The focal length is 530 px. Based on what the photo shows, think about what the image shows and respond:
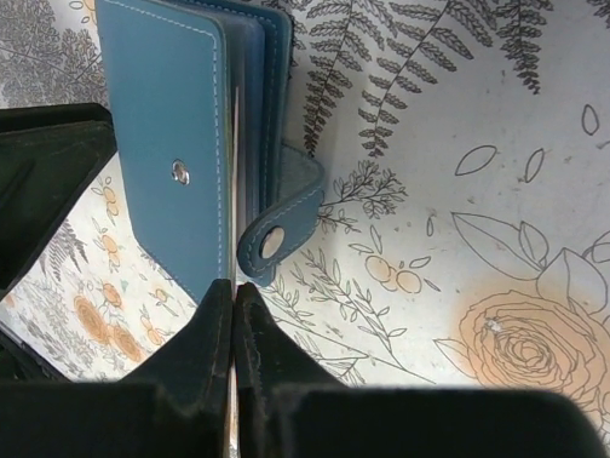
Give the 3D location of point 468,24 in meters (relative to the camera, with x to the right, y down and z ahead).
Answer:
(0.036, -0.045, 0.121)

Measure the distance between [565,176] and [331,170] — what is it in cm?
6.4

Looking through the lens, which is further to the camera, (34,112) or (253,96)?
(34,112)

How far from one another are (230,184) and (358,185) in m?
0.039

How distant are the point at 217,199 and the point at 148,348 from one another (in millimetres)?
190

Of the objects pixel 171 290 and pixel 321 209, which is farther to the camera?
pixel 171 290

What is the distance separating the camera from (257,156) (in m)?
0.147

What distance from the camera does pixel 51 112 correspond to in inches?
8.00

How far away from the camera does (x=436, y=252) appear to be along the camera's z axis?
154mm

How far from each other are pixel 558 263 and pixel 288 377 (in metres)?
0.085

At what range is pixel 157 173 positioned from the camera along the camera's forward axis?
17.6 cm

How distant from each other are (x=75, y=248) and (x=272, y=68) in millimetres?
226

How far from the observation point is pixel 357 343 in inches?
7.58

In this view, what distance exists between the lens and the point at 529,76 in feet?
0.392

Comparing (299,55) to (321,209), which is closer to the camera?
(299,55)

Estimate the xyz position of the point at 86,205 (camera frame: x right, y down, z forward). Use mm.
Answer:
(-120, -13, 275)

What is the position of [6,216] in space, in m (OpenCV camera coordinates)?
(-0.118, -0.005, 0.193)

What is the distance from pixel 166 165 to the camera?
16.8 cm

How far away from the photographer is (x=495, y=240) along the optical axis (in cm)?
14.2

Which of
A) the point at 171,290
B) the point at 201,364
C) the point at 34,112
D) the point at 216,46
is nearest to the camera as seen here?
the point at 201,364

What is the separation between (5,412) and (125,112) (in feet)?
0.533

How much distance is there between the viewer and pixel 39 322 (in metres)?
0.429

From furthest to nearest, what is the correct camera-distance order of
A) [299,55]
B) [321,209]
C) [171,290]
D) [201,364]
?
[171,290]
[321,209]
[299,55]
[201,364]
